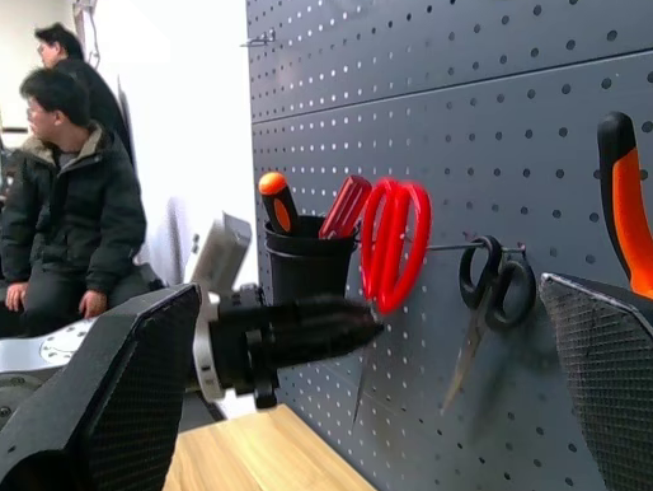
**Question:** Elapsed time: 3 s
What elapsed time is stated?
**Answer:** 3 seconds.

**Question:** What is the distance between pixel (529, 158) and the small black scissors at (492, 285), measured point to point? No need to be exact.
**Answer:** 8 centimeters

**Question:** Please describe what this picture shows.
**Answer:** The picture shows scissors and other hand tools at a grey pegboard, with robotic equipment in front of it, a wooden surface below, and two people in dark jackets at the left.

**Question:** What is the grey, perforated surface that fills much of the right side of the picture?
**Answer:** It is a pegboard.

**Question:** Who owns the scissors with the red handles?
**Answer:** The photo cannot tell.

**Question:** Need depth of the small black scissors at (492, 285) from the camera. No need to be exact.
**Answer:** 32 centimeters

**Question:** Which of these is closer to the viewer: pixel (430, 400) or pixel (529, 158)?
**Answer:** pixel (529, 158)

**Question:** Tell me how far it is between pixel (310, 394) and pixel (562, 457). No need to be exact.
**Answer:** 39 centimeters

